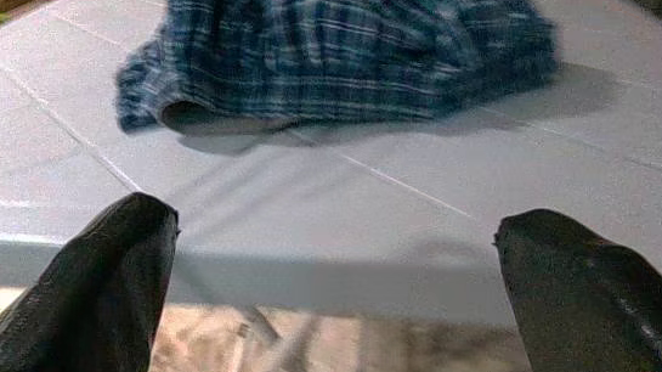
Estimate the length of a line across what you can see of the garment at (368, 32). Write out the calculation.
Actual size: about 24.8 cm
Opposite edges: (154, 36), (554, 29)
Size in the image = sqrt((554 - 154)^2 + (36 - 29)^2) = 400 px
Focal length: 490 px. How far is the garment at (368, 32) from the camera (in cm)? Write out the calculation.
Distance = focal length * actual size / size in the image = 490 * 24.8 / 400 = 30.4 cm
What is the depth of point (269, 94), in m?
0.305
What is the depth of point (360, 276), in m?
0.206
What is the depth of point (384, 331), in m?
1.043
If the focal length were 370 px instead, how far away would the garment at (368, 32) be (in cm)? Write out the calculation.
Distance = focal length * actual size / size in the image = 370 * 24.8 / 400 = 22.9 cm
